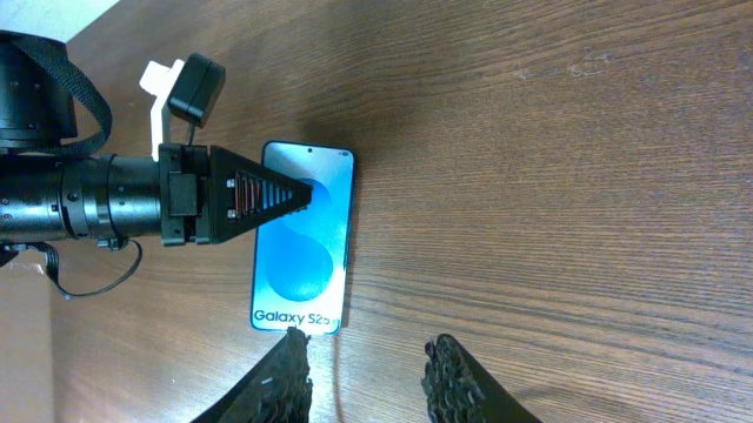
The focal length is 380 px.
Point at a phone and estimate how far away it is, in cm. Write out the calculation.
Location: (301, 240)
Opposite edges: (257, 234), (347, 242)
Size in pixels = sqrt((347 - 257)^2 + (242 - 234)^2) = 90 px
Physical size: about 7.6 cm
Distance = focal length * physical size / size in pixels = 380 * 7.6 / 90 = 32.1 cm
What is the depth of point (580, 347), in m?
0.22
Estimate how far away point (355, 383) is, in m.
0.32
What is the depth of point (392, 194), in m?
0.30
